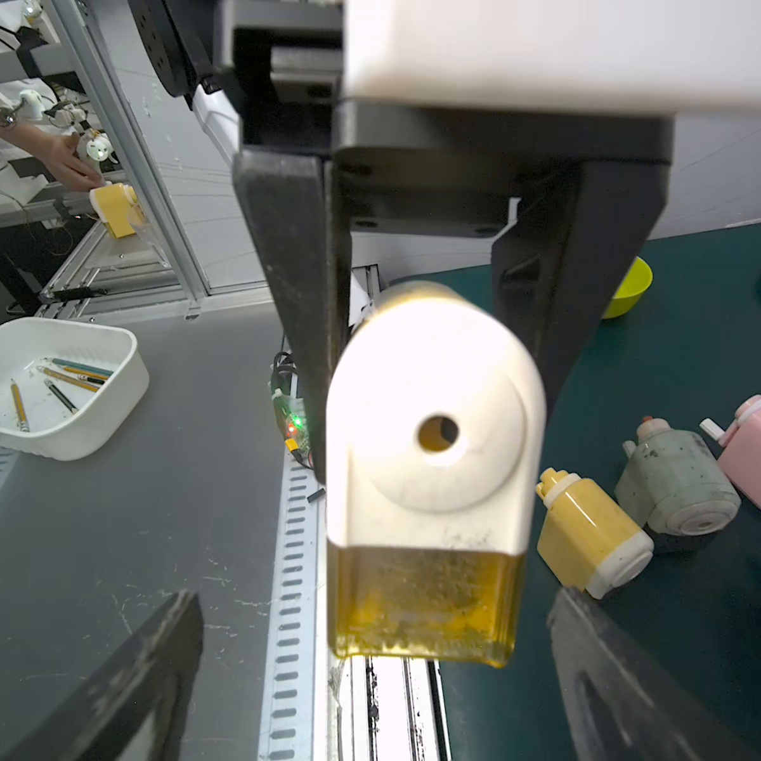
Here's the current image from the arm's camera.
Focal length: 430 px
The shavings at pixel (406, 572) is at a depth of 9.7 cm.
